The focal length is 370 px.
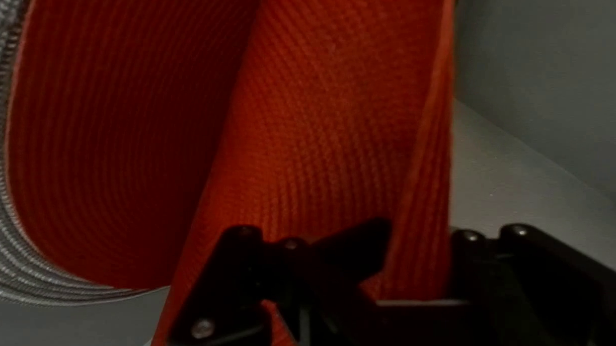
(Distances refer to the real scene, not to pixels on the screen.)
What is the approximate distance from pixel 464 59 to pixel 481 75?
0.107ft

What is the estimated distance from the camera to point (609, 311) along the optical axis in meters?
0.09

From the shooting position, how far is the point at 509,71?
0.48 m

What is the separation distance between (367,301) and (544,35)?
45.9 centimetres

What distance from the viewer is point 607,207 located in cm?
48.7

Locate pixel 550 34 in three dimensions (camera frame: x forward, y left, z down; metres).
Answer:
(0.412, -0.274, -0.156)

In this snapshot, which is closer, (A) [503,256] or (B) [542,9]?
(A) [503,256]

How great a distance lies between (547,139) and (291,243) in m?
0.52

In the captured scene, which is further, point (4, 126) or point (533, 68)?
point (533, 68)

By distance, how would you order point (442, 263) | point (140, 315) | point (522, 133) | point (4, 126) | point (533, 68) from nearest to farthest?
point (442, 263) < point (4, 126) < point (140, 315) < point (533, 68) < point (522, 133)

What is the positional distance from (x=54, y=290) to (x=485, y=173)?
0.51 meters

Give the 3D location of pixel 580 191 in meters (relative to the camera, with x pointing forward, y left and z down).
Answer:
(0.501, -0.374, 0.026)

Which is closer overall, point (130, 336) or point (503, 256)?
point (503, 256)

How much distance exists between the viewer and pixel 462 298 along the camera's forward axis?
0.11m

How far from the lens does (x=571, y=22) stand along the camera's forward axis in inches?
15.32

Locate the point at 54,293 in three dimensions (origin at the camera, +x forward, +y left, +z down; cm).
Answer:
(24.1, 16.3, 7.8)

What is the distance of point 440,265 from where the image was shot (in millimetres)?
120

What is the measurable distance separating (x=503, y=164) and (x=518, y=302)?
1.656ft

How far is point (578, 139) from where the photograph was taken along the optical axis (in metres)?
0.47

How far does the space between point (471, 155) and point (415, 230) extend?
1.554 feet

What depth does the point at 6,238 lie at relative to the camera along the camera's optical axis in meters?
0.19

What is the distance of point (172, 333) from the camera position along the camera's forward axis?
0.09 metres

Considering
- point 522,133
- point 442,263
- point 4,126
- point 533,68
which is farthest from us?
point 522,133
